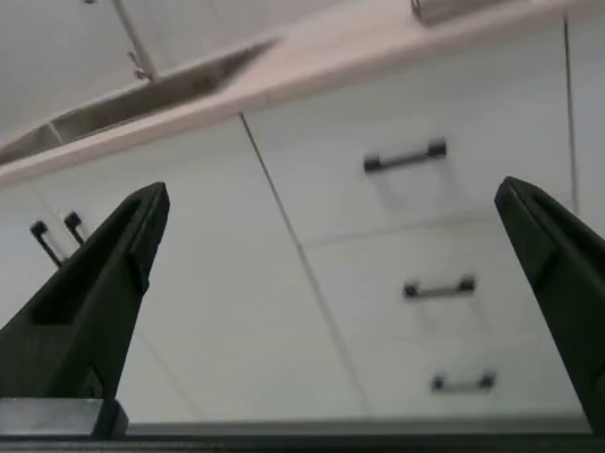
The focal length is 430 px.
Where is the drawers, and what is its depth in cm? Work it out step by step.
Location: (404, 159)
Endpoints: (280, 195), (565, 110)
Size in the image = √((565 - 280)² + (195 - 110)²) = 297 px
Real size ≈ 36.1 cm
Depth = focal length · real size / size in the image = 430 · 36.1 / 297 = 52.3 cm
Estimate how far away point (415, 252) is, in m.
0.625
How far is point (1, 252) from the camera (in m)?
0.794
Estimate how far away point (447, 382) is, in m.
0.765
